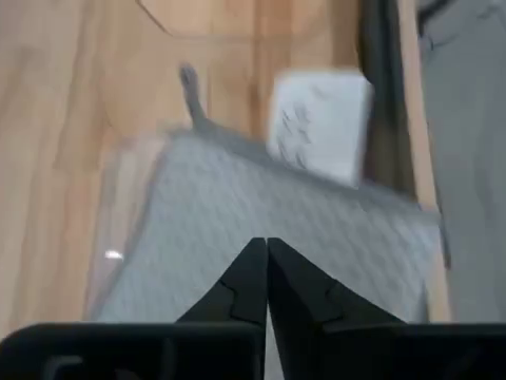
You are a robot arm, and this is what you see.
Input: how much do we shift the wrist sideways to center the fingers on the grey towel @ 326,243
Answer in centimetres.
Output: right 2.2 centimeters
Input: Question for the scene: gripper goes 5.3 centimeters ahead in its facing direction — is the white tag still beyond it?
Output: nope
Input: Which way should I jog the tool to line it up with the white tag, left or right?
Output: right
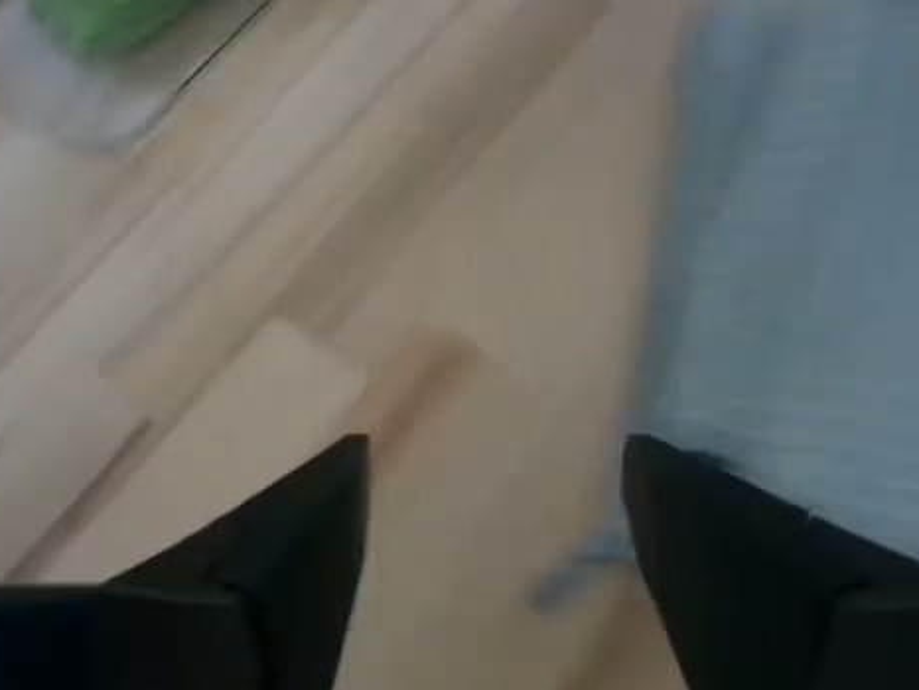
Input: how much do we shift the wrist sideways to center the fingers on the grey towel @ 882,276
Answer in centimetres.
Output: right 11.2 centimeters
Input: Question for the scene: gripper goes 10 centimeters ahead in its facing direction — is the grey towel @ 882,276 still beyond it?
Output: nope
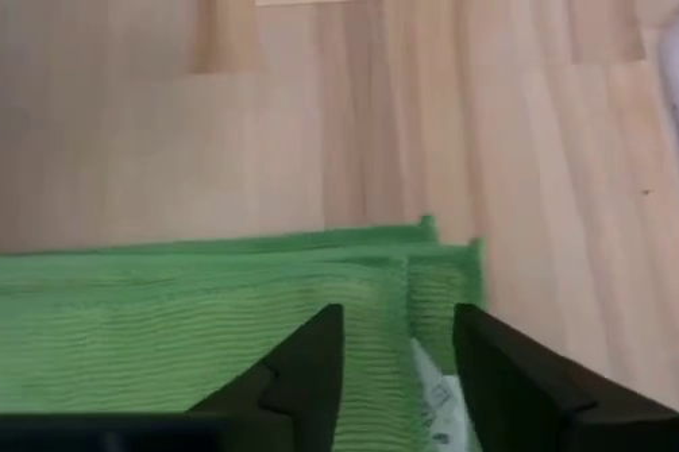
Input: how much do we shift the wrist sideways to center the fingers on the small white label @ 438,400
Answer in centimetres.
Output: right 1.1 centimeters
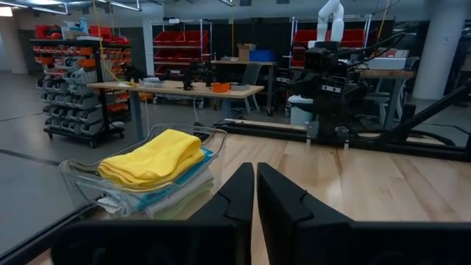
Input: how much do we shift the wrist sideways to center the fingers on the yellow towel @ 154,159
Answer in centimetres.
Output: left 15.1 centimeters
